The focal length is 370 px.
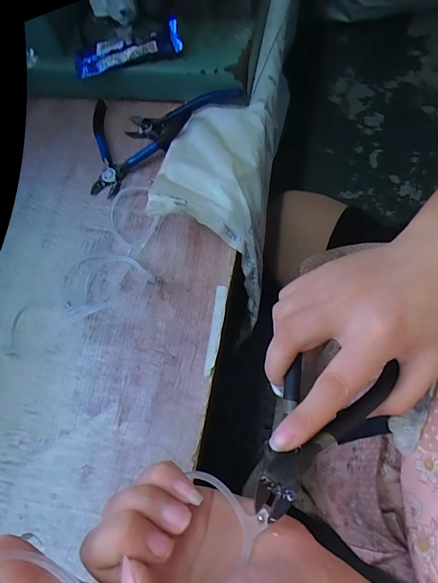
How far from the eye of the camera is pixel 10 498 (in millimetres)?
288

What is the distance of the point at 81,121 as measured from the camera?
409mm

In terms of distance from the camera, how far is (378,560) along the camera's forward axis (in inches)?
11.72

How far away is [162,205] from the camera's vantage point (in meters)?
0.317

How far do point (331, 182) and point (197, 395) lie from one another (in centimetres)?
106.2

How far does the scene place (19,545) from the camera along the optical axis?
0.468 ft

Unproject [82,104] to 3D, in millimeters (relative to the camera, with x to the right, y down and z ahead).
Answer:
(-153, -210, 417)

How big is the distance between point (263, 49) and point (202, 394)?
1.230ft

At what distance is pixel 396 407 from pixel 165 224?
24.7 cm

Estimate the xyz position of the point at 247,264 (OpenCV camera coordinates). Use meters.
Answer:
(0.028, -0.027, 0.363)

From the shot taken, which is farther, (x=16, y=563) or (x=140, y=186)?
(x=140, y=186)

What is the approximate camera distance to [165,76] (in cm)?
38.2

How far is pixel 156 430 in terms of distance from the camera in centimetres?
29.2

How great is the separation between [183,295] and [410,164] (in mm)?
1203

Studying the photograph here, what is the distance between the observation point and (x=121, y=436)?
0.293 meters

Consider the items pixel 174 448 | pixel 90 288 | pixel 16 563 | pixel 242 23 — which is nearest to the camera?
pixel 16 563

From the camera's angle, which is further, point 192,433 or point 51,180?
point 51,180

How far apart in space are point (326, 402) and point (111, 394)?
19.1cm

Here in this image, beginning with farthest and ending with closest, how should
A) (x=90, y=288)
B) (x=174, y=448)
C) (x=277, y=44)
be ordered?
(x=277, y=44)
(x=90, y=288)
(x=174, y=448)

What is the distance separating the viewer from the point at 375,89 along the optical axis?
1.355 meters

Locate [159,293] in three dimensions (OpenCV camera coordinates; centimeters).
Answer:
(-5.4, 0.2, 33.2)

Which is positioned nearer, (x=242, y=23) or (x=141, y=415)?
(x=141, y=415)

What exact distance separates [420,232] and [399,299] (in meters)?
0.065
